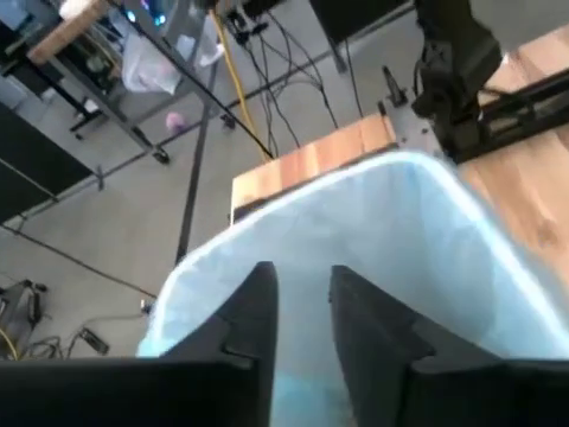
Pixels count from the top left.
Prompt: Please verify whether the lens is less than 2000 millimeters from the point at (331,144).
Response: Yes

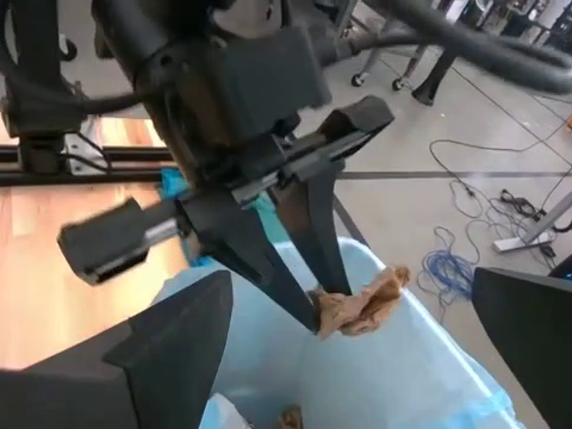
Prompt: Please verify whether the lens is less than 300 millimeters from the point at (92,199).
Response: No

